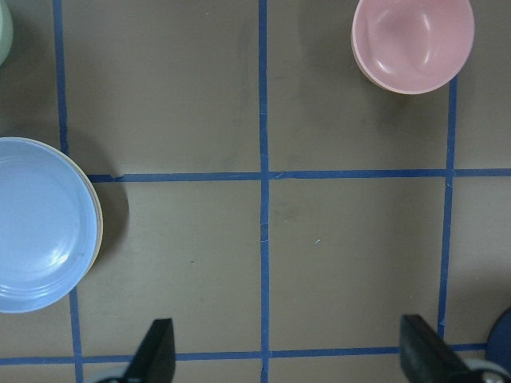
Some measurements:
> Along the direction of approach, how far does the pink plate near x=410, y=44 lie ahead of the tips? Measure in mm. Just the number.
314
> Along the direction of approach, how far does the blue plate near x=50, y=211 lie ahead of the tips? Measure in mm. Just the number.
301
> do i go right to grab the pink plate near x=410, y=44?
Yes
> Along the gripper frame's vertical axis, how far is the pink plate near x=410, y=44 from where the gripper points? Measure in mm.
up: 203
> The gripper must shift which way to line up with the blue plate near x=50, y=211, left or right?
left
